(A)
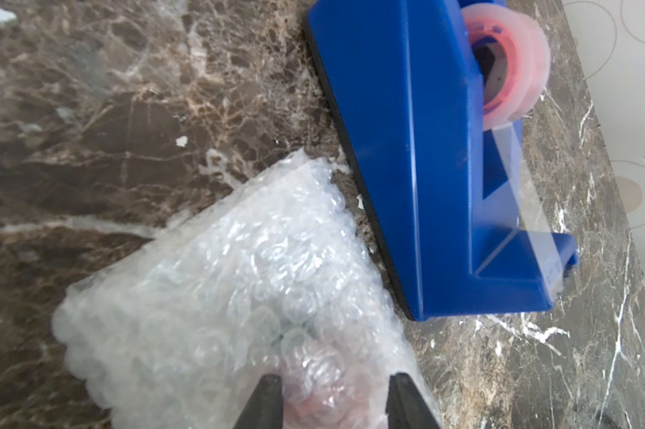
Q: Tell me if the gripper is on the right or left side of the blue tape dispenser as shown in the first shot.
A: left
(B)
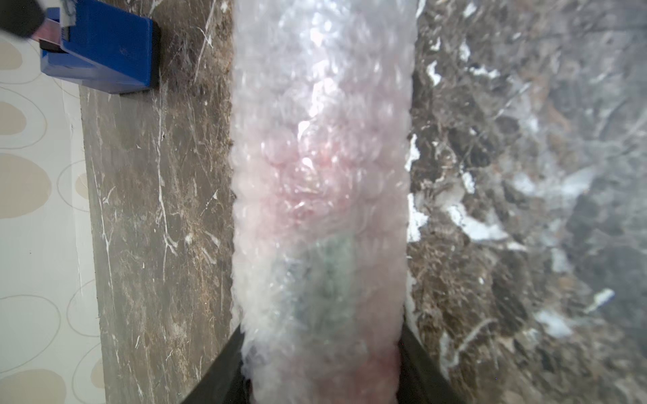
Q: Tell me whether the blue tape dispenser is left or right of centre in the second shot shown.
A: left
